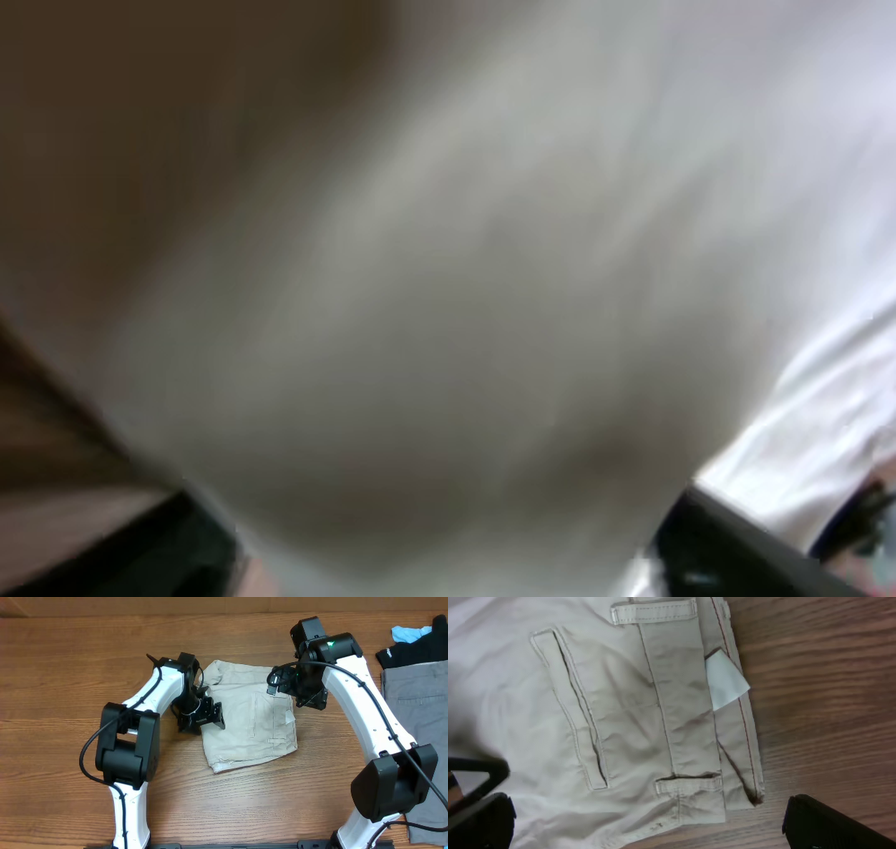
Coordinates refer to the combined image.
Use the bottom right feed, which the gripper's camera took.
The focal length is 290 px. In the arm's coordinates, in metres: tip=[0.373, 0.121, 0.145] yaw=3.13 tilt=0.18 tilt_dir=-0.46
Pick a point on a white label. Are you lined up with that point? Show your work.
White label: pixel (727, 678)
Going straight down, the gripper lands at: (679, 685)
Gap right in the image ~ 0.035 m
Gap up in the image ~ 0.006 m
Image right, in the arm's axes = (cos(yaw), sin(yaw)) = (cos(3.13), sin(3.13)) = (-1.000, 0.012)
Image up, in the arm's axes = (-sin(yaw), cos(yaw)) = (-0.012, -1.000)
Move = gap right * image right + gap up * image up = 0.035 * (-1.000, 0.012) + 0.006 * (-0.012, -1.000) = (-0.035, -0.006) m
New position = tip + move = (0.373, 0.121) + (-0.035, -0.006) = (0.338, 0.115) m
Distance to move = sqrt((-0.035)**2 + (-0.006)**2) = 0.036 m
Lined up (within 0.02 m)? 0.036 >= 0.02, so no
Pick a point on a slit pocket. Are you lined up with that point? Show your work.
Slit pocket: pixel (576, 725)
Going straight down, the gripper lands at: (679, 685)
Gap right in the image ~ -0.089 m
Gap up in the image ~ -0.040 m
Image right, in the arm's axes = (cos(yaw), sin(yaw)) = (cos(3.13), sin(3.13)) = (-1.000, 0.012)
Image up, in the arm's axes = (-sin(yaw), cos(yaw)) = (-0.012, -1.000)
Move = gap right * image right + gap up * image up = -0.089 * (-1.000, 0.012) + (-0.040) * (-0.012, -1.000) = (0.089, 0.039) m
New position = tip + move = (0.373, 0.121) + (0.089, 0.039) = (0.462, 0.160) m
Distance to move = sqrt(0.089**2 + 0.039**2) = 0.097 m
Lined up (within 0.02 m)? 0.097 >= 0.02, so no
